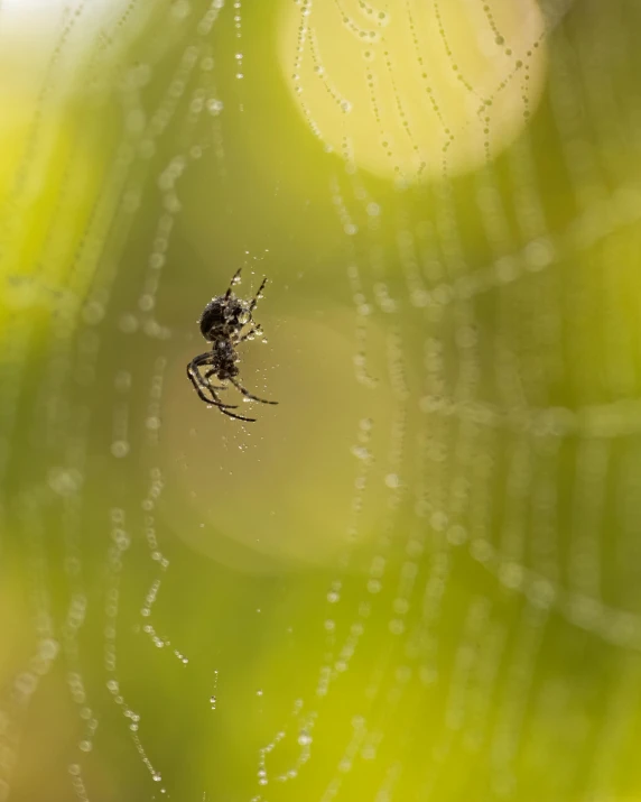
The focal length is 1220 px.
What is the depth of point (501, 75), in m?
0.154
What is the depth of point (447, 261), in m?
0.170
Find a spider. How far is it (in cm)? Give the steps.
Position in the image: (223, 347)
Edge pixels: (219, 408), (239, 268)
Apparent span = √((239 - 219)² + (408 - 268)²) = 141 px
Actual span ≈ 1.6 cm
Distance = focal length · actual span / apparent span = 1220 · 1.6 / 141 = 13.8 cm
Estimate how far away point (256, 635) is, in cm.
16.1
